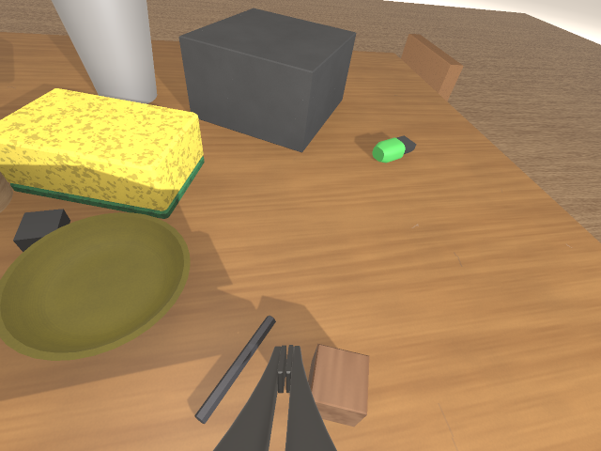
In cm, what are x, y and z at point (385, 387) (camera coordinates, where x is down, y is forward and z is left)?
(7.3, 14.0, -3.8)

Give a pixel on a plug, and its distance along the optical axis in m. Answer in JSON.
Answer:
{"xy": [392, 148], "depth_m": 0.254}

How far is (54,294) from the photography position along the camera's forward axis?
14.9cm

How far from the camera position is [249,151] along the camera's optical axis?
0.254 metres

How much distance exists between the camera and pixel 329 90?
272mm

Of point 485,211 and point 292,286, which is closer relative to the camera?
point 292,286

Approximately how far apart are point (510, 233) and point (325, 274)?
14.3 cm

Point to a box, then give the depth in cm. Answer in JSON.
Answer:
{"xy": [267, 75], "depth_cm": 22.8}

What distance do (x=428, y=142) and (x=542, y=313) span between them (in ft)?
0.583

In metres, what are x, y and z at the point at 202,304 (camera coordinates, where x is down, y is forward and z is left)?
(0.040, 0.158, 0.050)

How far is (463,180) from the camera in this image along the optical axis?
25.9 cm

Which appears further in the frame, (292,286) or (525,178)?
(525,178)

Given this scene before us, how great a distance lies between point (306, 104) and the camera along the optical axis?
23.1 cm

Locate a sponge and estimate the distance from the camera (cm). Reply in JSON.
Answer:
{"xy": [101, 151], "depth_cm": 17.0}

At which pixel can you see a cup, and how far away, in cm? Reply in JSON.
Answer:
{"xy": [113, 45], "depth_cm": 24.1}

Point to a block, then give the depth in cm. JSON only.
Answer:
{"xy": [38, 226], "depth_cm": 16.8}

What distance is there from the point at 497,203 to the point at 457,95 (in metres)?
2.268

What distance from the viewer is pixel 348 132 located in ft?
0.965

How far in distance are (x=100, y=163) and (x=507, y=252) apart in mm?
255

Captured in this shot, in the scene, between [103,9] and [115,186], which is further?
[103,9]

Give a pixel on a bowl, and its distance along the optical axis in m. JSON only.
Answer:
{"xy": [92, 286], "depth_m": 0.154}

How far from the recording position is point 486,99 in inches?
83.92

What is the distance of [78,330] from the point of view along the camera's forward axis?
139mm
